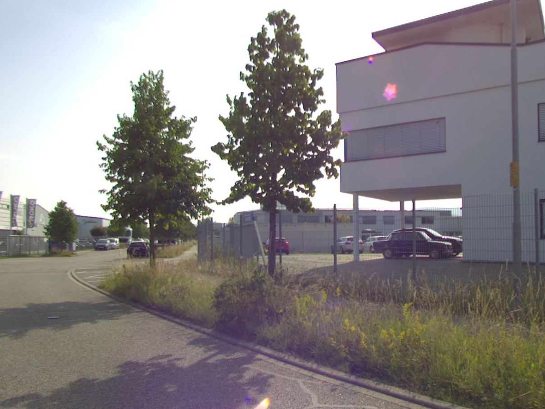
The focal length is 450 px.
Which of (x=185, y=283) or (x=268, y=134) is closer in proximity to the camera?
(x=268, y=134)

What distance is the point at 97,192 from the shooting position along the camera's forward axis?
39.3 feet

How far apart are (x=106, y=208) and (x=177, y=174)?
6.59 ft

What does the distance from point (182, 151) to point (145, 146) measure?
1.13 meters

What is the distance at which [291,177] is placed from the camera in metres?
7.55

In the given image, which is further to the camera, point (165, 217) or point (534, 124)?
point (534, 124)

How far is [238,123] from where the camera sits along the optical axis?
282 inches

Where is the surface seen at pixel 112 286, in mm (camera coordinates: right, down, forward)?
(-4437, 2234, 12800)

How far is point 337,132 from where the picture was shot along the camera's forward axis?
25.2 feet

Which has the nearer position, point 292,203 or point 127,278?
point 292,203

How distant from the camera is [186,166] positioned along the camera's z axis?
12.6 m

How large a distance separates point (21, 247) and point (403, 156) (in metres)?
42.0

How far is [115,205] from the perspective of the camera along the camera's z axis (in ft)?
40.1

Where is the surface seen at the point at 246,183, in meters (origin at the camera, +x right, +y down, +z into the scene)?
(-0.43, -0.34, 7.78)

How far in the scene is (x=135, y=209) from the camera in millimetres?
11794

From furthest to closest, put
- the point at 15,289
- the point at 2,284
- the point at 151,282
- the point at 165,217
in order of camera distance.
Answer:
the point at 2,284
the point at 15,289
the point at 165,217
the point at 151,282

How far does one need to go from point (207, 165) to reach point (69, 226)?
4151 centimetres

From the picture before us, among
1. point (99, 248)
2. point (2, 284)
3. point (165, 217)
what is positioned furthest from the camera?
point (99, 248)

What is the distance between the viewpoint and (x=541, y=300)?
7.19 metres

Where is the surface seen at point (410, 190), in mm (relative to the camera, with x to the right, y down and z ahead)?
(6720, -677, 21475)

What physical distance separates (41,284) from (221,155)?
37.6 ft

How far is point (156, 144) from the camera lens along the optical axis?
38.7 ft

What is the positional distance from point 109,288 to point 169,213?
9.06 ft
